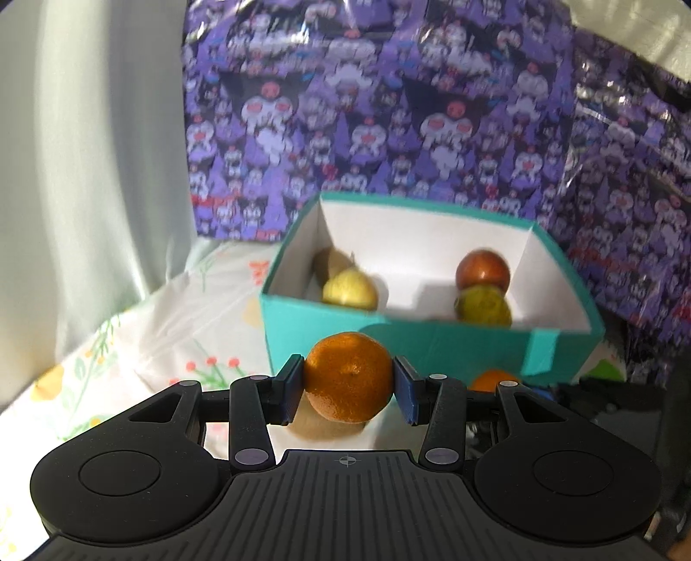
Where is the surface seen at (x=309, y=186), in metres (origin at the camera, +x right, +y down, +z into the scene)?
(-0.045, -0.122, 0.385)

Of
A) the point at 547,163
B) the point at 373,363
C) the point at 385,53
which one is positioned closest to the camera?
the point at 373,363

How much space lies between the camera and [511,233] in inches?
14.84

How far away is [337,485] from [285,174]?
374mm

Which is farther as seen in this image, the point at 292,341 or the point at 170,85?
the point at 170,85

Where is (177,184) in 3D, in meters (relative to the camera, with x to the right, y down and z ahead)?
(-0.216, -0.129, 0.361)

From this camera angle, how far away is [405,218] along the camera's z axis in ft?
1.284

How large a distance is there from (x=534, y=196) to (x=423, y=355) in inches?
11.35

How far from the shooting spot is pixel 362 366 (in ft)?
0.419

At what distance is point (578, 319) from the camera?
25.4cm

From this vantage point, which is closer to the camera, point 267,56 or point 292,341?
point 292,341

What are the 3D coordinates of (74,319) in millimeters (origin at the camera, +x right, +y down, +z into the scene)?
(-326, 43, 286)

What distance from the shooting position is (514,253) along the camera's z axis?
39.2cm

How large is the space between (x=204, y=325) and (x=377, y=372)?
0.278 metres

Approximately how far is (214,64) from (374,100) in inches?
7.49

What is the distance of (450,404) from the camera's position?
0.271ft

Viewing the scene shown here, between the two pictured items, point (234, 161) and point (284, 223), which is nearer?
point (234, 161)

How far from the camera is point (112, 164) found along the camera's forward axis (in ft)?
0.858

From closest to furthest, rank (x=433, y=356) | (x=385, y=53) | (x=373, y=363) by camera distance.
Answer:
(x=373, y=363), (x=433, y=356), (x=385, y=53)

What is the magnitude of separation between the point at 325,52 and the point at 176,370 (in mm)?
363

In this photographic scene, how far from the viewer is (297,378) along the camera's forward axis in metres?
0.122

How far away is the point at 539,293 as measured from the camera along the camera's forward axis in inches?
13.55

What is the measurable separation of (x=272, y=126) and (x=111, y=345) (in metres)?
0.322
